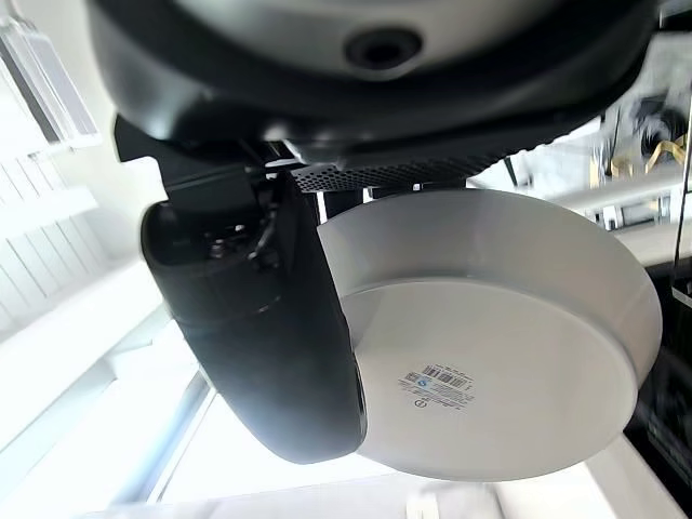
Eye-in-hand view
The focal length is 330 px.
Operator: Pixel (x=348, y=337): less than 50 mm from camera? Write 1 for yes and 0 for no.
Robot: 0
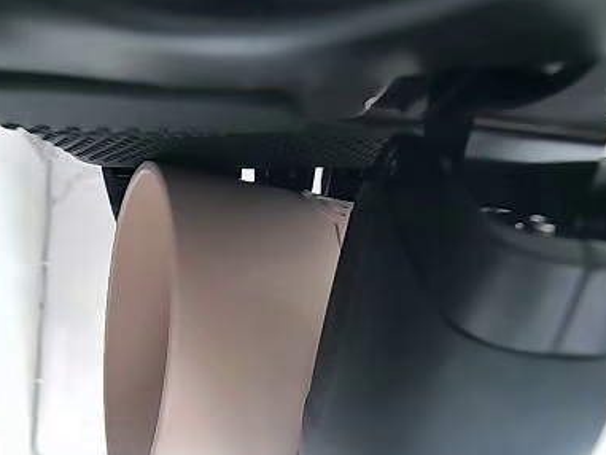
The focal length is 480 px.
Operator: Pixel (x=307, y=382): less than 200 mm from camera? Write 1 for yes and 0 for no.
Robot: 1
